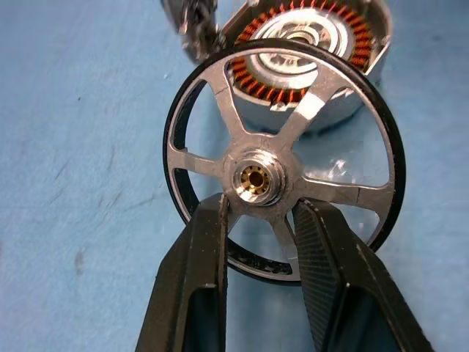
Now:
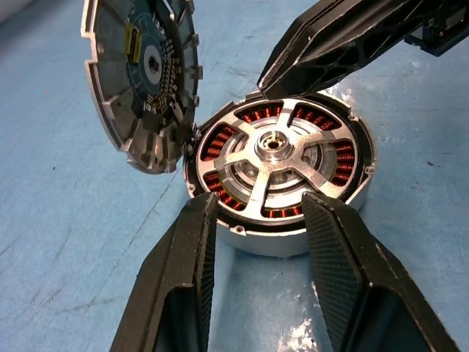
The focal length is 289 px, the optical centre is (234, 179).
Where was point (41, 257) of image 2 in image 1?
[95, 173]
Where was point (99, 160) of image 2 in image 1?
[122, 85]
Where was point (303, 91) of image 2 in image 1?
out of view
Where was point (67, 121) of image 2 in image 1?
[76, 55]
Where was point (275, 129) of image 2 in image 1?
[294, 21]
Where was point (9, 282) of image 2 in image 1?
[74, 196]
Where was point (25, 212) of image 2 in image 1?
[65, 140]
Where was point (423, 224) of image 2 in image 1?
[433, 90]
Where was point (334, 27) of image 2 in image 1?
out of view
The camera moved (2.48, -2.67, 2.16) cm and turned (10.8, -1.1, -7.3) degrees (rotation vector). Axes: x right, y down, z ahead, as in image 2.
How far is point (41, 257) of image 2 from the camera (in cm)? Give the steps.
Same point in image 1: (95, 173)
Lens distortion: small
Corrected for the turn = (95, 173) rotated by (-10.8, 1.1, 7.3) degrees = (99, 210)
Shift in x = 99 − 41 = 58 px
Pixels from centre = 99 − 234 = -135 px
Depth = (focal length × move right − pixels from centre × move ahead) ÷ shift = (289 × 2.48 − (-135) × 2.16) ÷ 58 = (716.72 − (-291.6)) ÷ 58 = 1008.32 ÷ 58 = 17.4 cm
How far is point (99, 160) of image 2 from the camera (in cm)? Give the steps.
Same point in image 1: (122, 85)
Lens distortion: small
Corrected for the turn = (122, 85) rotated by (-10.8, 1.1, 7.3) degrees = (142, 130)
Shift in x = 142 − 99 = 43 px
Pixels from centre = 142 − 234 = -92 px
Depth = (focal length × move right − pixels from centre × move ahead) ÷ shift = (289 × 2.48 − (-92) × 2.16) ÷ 43 = (716.72 − (-198.72)) ÷ 43 = 915.44 ÷ 43 = 21.3 cm
